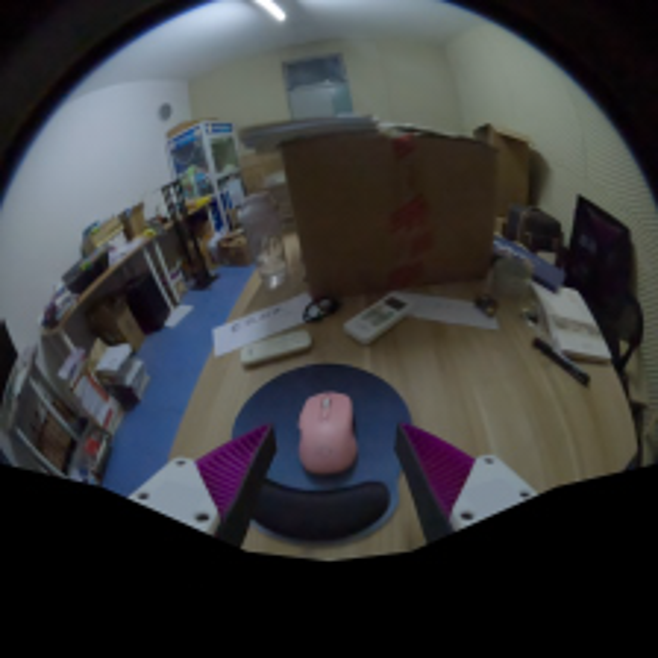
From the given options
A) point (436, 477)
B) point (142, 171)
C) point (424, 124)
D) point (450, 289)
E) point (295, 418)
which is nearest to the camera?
point (436, 477)

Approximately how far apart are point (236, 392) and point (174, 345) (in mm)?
1667

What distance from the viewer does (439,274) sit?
0.49 metres

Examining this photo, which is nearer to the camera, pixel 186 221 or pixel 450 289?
pixel 450 289

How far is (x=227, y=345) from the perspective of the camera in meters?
0.46

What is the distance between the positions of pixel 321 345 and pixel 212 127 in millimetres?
3523

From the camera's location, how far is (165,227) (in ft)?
6.37

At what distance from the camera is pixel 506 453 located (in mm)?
224

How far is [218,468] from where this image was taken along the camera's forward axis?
0.10m

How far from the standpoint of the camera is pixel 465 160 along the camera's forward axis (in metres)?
0.34

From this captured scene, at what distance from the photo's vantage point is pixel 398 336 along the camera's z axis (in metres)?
0.41

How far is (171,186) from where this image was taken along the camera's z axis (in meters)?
1.81

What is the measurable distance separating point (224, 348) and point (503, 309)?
545 millimetres

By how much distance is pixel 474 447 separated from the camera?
244 mm

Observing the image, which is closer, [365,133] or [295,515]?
[295,515]

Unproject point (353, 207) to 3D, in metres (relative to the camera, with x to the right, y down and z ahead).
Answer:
(0.041, -0.204, 0.399)

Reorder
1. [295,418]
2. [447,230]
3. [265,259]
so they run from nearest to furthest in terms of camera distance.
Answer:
[295,418]
[447,230]
[265,259]

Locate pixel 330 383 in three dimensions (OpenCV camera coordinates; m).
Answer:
(0.001, 0.077, 0.355)

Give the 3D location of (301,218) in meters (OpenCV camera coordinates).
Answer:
(-0.048, -0.186, 0.407)

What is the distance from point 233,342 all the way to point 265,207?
28.4 cm

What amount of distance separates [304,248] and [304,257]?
0.02 meters

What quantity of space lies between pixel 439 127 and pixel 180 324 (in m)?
3.88

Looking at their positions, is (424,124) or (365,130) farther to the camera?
(424,124)
